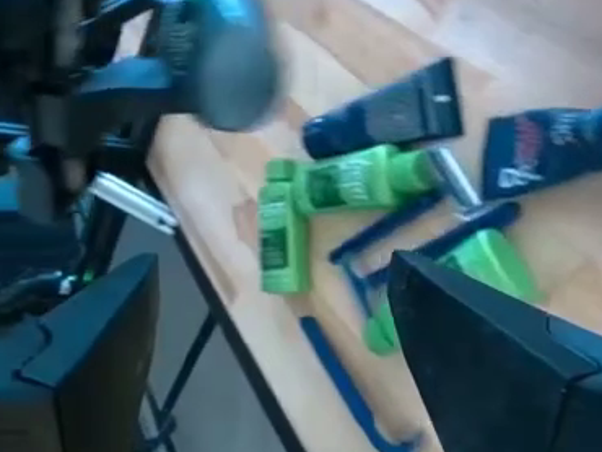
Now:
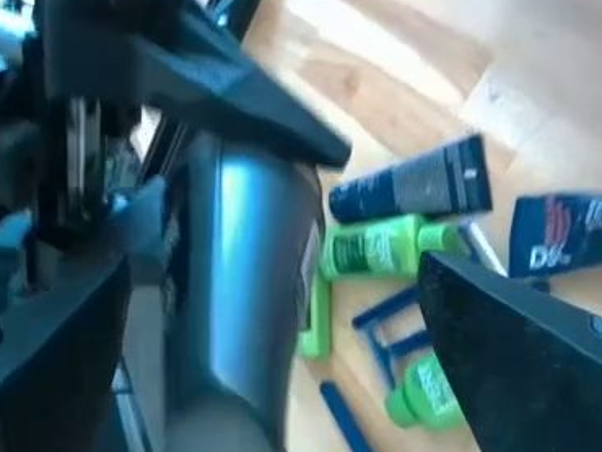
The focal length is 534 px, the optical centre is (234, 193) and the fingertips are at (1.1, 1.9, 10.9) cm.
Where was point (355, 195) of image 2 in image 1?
[328, 128]
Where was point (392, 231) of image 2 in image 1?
[365, 162]
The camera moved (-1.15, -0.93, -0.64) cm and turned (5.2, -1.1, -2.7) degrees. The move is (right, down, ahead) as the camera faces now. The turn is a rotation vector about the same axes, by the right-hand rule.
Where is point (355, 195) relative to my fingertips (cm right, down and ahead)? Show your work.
In image 1: (328, 128)
Lens distortion: small
With the camera's turn undone = (328, 128) rotated by (-5.2, 1.1, 2.7) degrees = (340, 181)
Shift in x = 340 - 355 = -15 px
Pixels from centre = 340 - 234 = 106 px
Depth = (focal length · move right - pixels from centre · move ahead) / shift = (534 · (-1.15) - 106 · (-0.64)) / (-15) = (-614.1 - (-67.84)) / (-15) = -546.26 / (-15) = 36.4 cm
Right of the camera = (x - centre x) · depth / focal length = (355 - 234) · 36.4 / 534 = 8.2 cm
Down from the camera = (y - centre y) · depth / focal length = (195 - 193) · 36.4 / 534 = 0.1 cm
Offset = (right, down, depth) - fingertips = (8.2, 0.1, 36.4) - (1.1, 1.9, 10.9) = (7.1, -1.8, 25.5) cm
Would closing now pinch that exact spot? no
